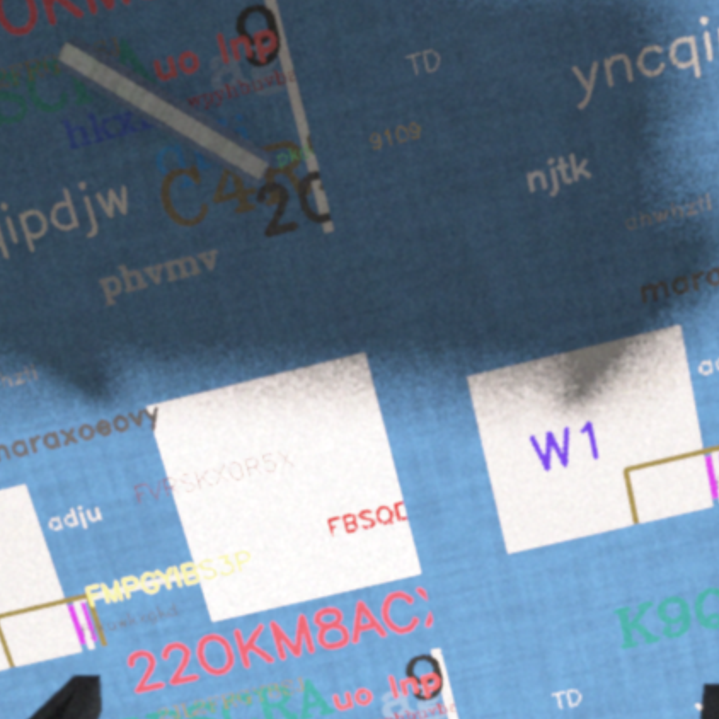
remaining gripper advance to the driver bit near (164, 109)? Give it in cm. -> 7.4
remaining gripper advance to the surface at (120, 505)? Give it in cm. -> 7.8
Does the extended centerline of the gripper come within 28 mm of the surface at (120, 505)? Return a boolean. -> false
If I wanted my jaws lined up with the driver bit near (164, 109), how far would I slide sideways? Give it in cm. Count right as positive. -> -4.5
